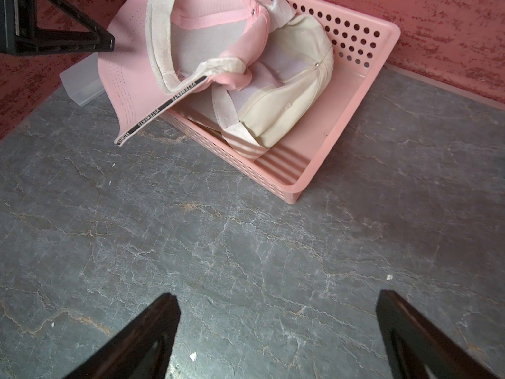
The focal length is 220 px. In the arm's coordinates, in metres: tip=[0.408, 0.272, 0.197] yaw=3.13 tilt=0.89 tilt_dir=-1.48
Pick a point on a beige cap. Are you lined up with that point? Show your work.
Beige cap: at (288, 103)
Going straight down, the gripper lands at: (294, 293)
Error right in the picture ≈ 0.001 m
Error up in the picture ≈ 0.199 m
Picture right, in the arm's axes = (cos(yaw), sin(yaw)) = (cos(3.13), sin(3.13)) = (-1.000, 0.012)
Picture up, in the arm's axes = (-sin(yaw), cos(yaw)) = (-0.012, -1.000)
Move = error right · picture right + error up · picture up = 0.001 · (-1.000, 0.012) + 0.199 · (-0.012, -1.000) = (-0.003, -0.199) m
Goal = tip + move = (0.408, 0.272) + (-0.003, -0.199) = (0.405, 0.073) m
Length of the move = √((-0.003)² + (-0.199)²) = 0.199 m
Lined up (within 0.02 m)? 0.199 ≥ 0.02, so no
